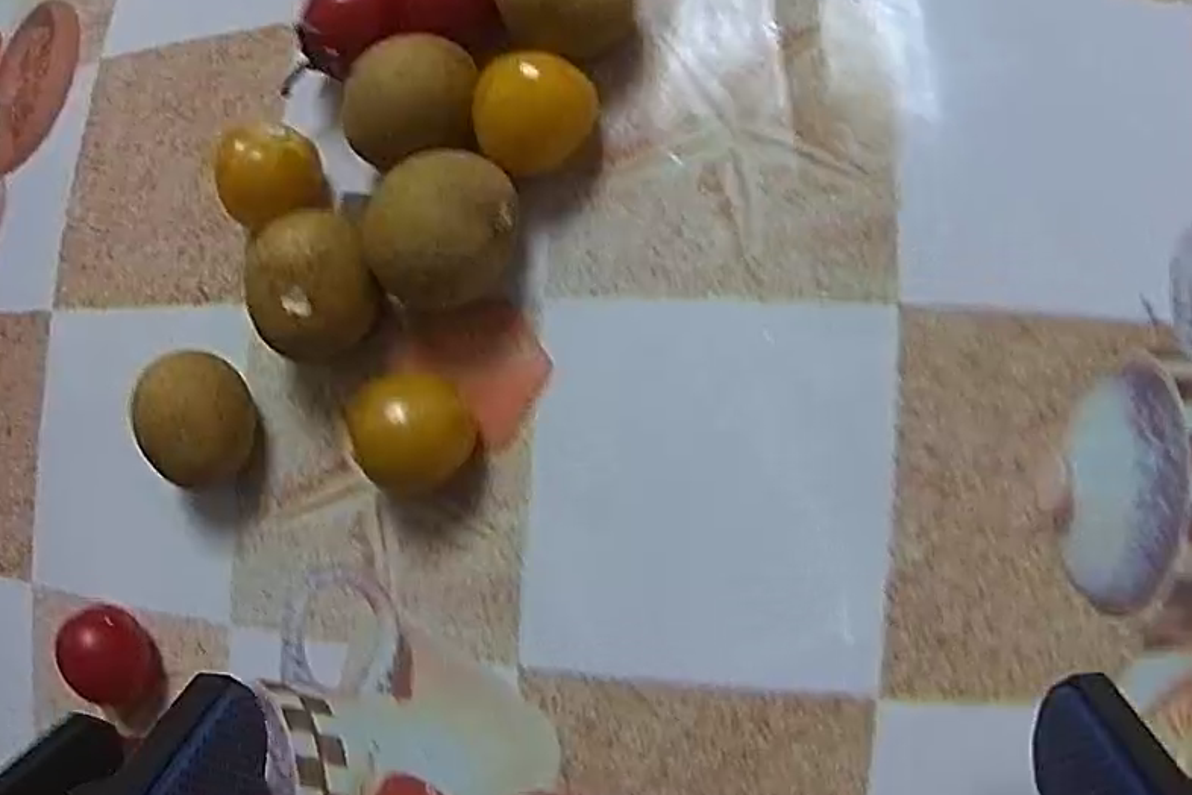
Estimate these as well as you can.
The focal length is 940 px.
### If this photo were rotated 90 degrees clockwise, would the red tomato @ <106, 656> end up below or above the yellow cherry tomato @ <410, 430>?
Above

### Would shoving the yellow cherry tomato @ <410, 430> rightward bring it closer to the middle of the picture?
Yes

